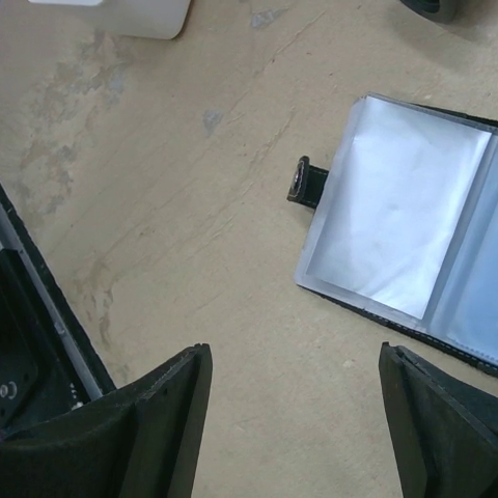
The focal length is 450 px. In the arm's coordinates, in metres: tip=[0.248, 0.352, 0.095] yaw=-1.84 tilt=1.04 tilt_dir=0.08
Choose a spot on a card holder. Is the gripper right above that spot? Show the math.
Card holder: pixel (481, 275)
Where the gripper would land: (378, 328)
Offset right in the image ≈ 0.048 m
Offset up in the image ≈ 0.024 m
Image right, in the arm's axes = (cos(yaw), sin(yaw)) = (cos(-1.84), sin(-1.84)) = (-0.266, -0.964)
Image up, in the arm's axes = (-sin(yaw), cos(yaw)) = (0.964, -0.266)
Move = offset right * image right + offset up * image up = 0.048 * (-0.266, -0.964) + 0.024 * (0.964, -0.266) = (0.010, -0.053) m
New position = tip + move = (0.248, 0.352) + (0.010, -0.053) = (0.258, 0.299) m
Length of the move = sqrt(0.010^2 + (-0.053)^2) = 0.054 m
Lined up (within 0.02 m)? 0.054 >= 0.02, so no
